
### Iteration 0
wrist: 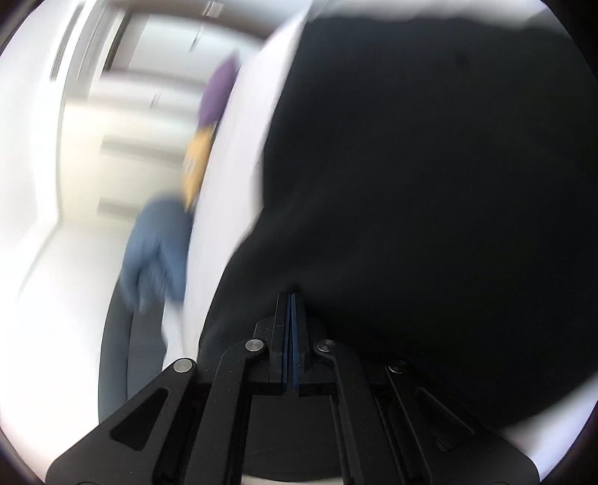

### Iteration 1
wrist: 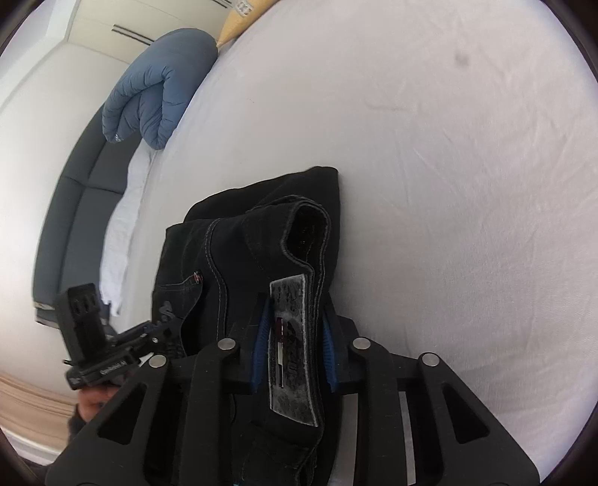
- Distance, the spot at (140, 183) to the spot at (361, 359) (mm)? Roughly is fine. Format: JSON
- {"value_mm": 1545}
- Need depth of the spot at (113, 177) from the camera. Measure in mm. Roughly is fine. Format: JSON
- {"value_mm": 1388}
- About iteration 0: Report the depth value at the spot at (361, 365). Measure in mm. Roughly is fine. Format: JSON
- {"value_mm": 67}
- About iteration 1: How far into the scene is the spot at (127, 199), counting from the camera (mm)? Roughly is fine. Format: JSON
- {"value_mm": 1162}
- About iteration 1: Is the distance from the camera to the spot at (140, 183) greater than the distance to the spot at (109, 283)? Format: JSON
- {"value": true}
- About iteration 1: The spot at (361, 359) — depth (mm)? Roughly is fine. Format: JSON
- {"value_mm": 74}
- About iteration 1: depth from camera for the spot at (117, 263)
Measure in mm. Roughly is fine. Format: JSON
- {"value_mm": 1005}
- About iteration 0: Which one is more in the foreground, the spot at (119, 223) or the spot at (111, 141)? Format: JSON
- {"value": "spot at (111, 141)"}
